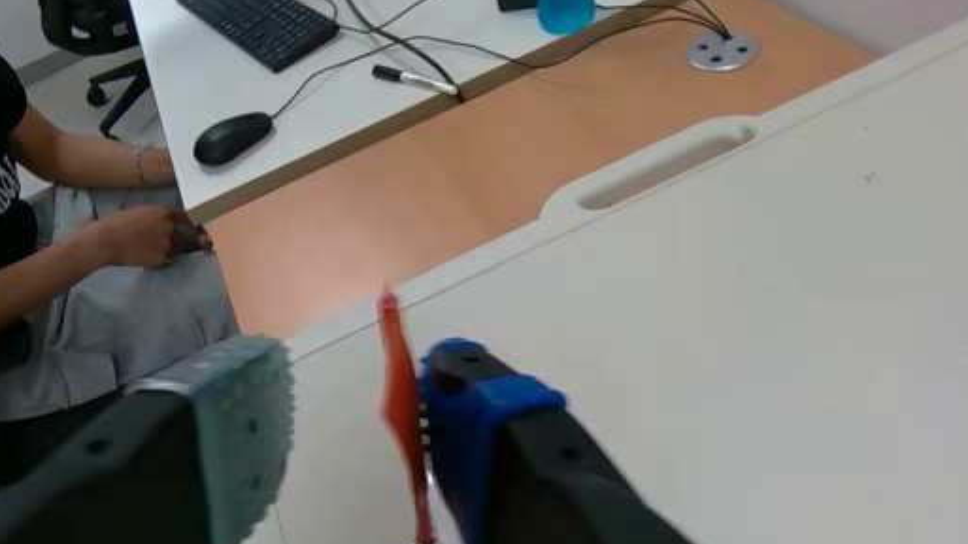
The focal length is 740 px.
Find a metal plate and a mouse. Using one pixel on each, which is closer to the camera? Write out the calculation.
Metal plate: pixel (714, 51), depth ≈ 79.6 cm
Mouse: pixel (233, 135), depth ≈ 89.1 cm
Depths: 79.6 < 89.1
Answer: metal plate
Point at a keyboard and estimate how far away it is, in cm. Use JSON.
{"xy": [274, 27], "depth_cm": 105.0}
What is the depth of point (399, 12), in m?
1.011
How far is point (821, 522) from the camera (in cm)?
26.7
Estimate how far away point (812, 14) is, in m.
0.787
